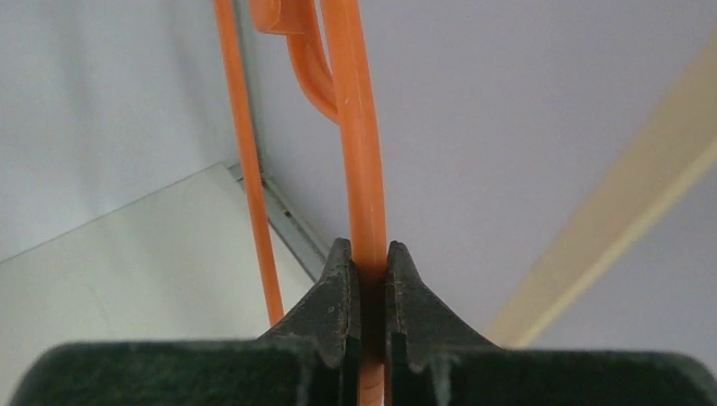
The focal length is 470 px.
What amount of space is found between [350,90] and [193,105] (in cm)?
56.5

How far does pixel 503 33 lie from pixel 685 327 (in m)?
0.188

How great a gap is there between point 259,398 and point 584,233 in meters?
0.278

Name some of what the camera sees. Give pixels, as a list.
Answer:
- orange hanger (356,130)

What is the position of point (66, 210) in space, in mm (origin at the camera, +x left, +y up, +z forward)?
(366, -9, 604)

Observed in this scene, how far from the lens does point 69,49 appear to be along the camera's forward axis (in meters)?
0.475

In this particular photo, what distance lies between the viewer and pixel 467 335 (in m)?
0.077

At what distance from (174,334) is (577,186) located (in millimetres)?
473

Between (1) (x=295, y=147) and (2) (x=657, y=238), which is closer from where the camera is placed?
(2) (x=657, y=238)

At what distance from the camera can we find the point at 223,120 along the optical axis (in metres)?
0.666

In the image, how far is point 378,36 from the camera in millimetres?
353

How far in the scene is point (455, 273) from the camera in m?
0.414

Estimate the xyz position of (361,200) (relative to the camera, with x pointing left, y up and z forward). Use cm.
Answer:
(-0.1, 0.1, 10.8)

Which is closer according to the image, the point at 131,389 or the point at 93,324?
the point at 131,389

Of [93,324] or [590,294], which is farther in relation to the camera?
[93,324]

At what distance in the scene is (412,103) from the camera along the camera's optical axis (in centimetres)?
35.4

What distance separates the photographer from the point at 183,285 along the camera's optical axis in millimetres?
589

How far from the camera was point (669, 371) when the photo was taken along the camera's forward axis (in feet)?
0.105
